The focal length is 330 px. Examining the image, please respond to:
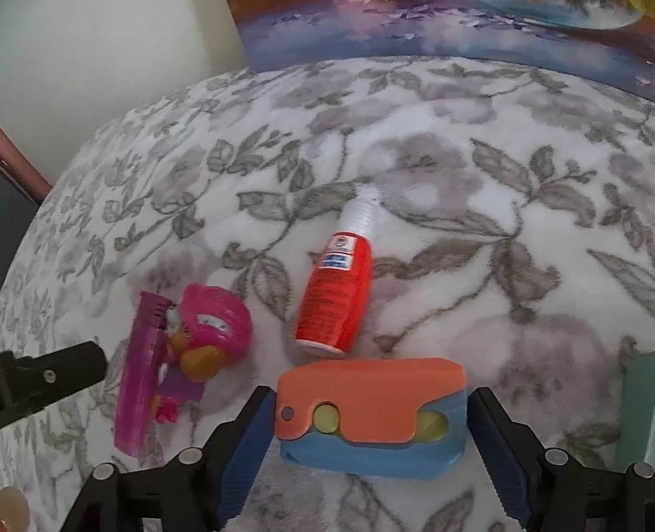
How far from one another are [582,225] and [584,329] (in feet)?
0.18

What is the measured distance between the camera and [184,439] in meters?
0.14

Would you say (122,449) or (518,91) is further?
(518,91)

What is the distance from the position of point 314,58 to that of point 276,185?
18.9 centimetres

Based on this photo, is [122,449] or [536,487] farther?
[122,449]

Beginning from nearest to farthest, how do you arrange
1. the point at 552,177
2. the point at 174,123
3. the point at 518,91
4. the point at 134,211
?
1. the point at 552,177
2. the point at 518,91
3. the point at 134,211
4. the point at 174,123

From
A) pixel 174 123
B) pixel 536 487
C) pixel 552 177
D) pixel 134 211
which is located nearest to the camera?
pixel 536 487

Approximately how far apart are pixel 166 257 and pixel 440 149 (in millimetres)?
189

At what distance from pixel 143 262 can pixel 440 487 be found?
9.03 inches

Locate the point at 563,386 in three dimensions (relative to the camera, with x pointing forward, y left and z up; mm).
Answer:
(97, -93, -46)

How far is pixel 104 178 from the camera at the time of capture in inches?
13.63

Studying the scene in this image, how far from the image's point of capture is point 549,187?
143 millimetres

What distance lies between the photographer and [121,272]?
223 mm

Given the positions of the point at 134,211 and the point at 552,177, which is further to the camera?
the point at 134,211

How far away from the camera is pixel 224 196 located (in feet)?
0.71

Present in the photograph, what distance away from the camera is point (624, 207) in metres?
0.12

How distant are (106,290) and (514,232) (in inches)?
10.88

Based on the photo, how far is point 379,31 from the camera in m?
0.25

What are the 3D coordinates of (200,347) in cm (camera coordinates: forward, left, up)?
(12.9, 5.5, -3.3)

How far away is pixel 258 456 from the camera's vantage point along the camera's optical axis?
88 mm

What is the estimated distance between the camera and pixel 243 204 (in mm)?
205

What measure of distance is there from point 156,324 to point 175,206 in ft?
0.43

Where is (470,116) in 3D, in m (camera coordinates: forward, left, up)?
(0.186, -0.090, 0.103)
